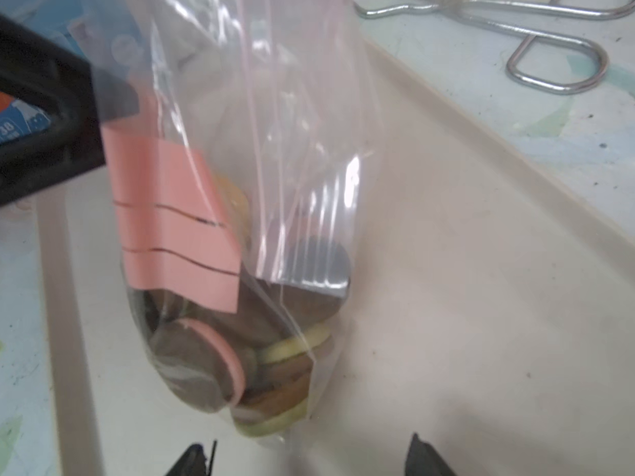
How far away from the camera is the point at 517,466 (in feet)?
0.35

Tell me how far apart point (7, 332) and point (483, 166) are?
24.7 centimetres

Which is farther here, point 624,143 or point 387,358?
point 624,143

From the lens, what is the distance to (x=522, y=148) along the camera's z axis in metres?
0.17

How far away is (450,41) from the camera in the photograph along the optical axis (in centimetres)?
22.6

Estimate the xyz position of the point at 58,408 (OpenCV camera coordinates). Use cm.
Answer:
(-10.9, 6.7, 13.7)

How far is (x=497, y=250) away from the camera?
147 millimetres

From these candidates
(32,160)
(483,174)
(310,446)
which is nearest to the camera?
(32,160)

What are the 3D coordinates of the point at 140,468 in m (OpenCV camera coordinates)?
(-0.068, 0.082, 0.124)

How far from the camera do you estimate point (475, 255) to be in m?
0.15

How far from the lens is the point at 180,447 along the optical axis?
126mm

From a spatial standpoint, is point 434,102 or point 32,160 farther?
point 434,102

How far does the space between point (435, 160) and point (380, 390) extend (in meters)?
0.11

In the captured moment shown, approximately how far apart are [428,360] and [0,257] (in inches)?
9.36

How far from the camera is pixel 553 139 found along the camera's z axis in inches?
6.88

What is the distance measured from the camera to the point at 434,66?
217 mm

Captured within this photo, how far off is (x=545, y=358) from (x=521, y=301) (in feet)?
0.07

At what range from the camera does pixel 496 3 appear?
23.6 cm

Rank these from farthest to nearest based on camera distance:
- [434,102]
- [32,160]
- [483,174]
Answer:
[434,102] > [483,174] > [32,160]

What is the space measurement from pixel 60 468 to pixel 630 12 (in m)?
0.35

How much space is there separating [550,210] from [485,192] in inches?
1.04

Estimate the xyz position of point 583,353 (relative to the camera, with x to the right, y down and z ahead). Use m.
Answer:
(0.094, 0.038, 0.121)

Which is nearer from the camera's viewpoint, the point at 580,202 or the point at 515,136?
the point at 580,202
